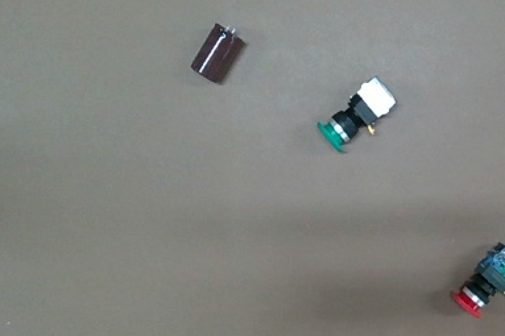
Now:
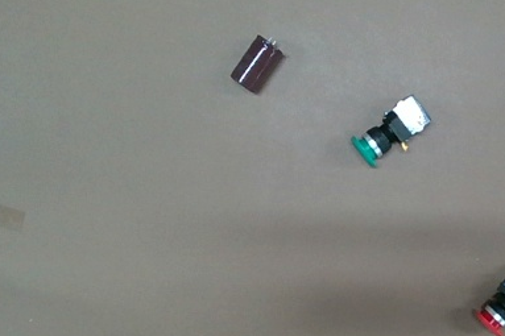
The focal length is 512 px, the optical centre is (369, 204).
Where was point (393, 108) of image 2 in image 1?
[357, 91]
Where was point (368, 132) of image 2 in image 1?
[333, 117]
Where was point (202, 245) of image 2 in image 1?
[174, 240]
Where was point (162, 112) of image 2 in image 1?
[126, 107]
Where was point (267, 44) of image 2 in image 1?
[225, 32]
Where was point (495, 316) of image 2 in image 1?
[472, 298]
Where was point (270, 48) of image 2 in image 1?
[229, 36]
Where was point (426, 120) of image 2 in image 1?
[392, 102]
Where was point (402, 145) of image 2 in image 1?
[369, 128]
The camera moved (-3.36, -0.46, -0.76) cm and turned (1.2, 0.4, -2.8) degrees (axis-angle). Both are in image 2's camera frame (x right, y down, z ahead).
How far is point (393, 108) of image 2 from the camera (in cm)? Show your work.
Same point in image 1: (357, 91)
Lens distortion: small
Corrected for the turn = (357, 91) rotated by (-1.2, -0.4, 2.8) degrees = (359, 102)
Shift in x = 359 - 393 = -34 px
Pixels from centre = 359 - 369 = -10 px
Depth = (focal length * move right - pixels from centre * move ahead) / shift = (512 * (-3.36) - (-10) * (-0.76)) / (-34) = (-1720.32 - 7.6) / (-34) = -1727.92 / (-34) = 50.8 cm
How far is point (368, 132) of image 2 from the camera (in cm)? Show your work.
Same point in image 1: (333, 117)
Lens distortion: small
Corrected for the turn = (333, 117) rotated by (-1.2, -0.4, 2.8) degrees = (334, 126)
Shift in x = 334 - 368 = -34 px
Pixels from centre = 334 - 369 = -35 px
Depth = (focal length * move right - pixels from centre * move ahead) / shift = (512 * (-3.36) - (-35) * (-0.76)) / (-34) = (-1720.32 - 26.6) / (-34) = -1746.92 / (-34) = 51.4 cm
